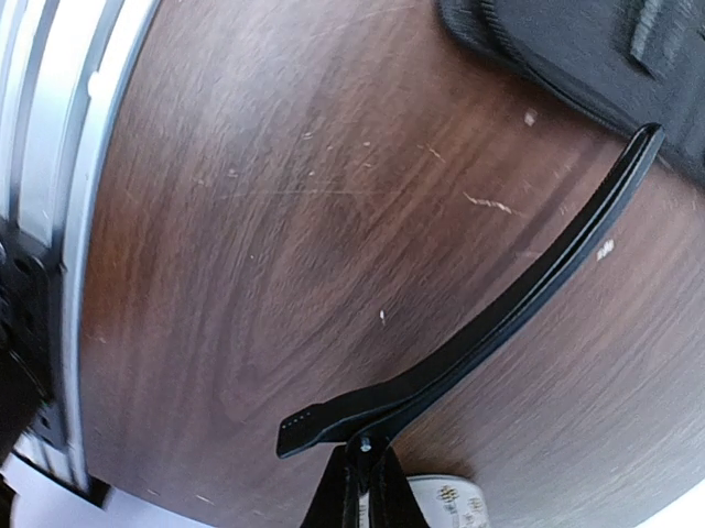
### Calculate the distance from the spot at pixel (98, 157) to the spot at pixel (449, 201). Report lengths in metres.
0.125 m

### Please determine how far apart the spot at pixel (373, 298) and the spot at pixel (491, 45) are. Report lengths in metres.
0.094 m

### Now determine: the spot at pixel (295, 424) or the spot at pixel (567, 307), which is farther from the camera?
the spot at pixel (567, 307)

### Give the depth of the spot at pixel (329, 466) relative to the camera. Report lengths in metres.
0.078 m

### If you measured straight from the spot at pixel (295, 424) to the spot at pixel (329, 466) with a ruler, what would you get (metres)?
0.019 m

### depth from camera for the spot at pixel (373, 298)
Report lengths in metres.
0.138 m

### Range to the spot at pixel (98, 157) (metres)?
0.109 m

### Of the spot at pixel (491, 45) and the spot at pixel (449, 201), which one is farther from the camera?
the spot at pixel (449, 201)

